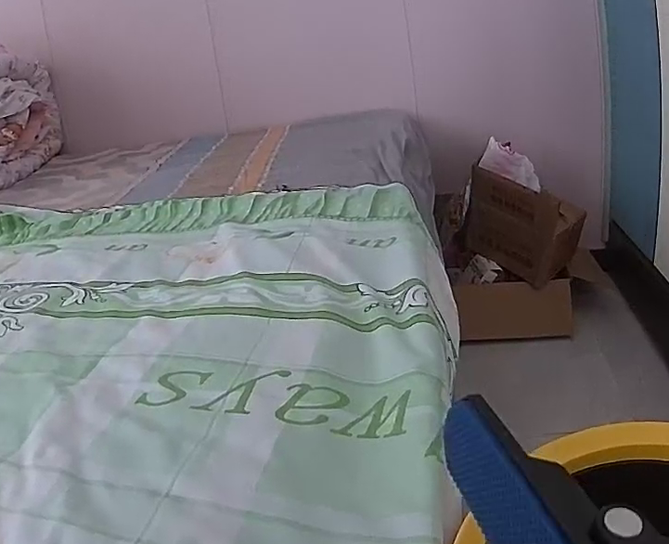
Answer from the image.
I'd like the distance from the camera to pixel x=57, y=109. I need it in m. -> Approx. 1.77 metres
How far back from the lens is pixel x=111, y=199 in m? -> Approx. 1.15 metres
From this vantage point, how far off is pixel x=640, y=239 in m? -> Approx. 1.45 metres
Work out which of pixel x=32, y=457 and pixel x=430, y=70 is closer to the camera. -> Pixel x=32, y=457
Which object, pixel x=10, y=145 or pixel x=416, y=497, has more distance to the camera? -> Pixel x=10, y=145
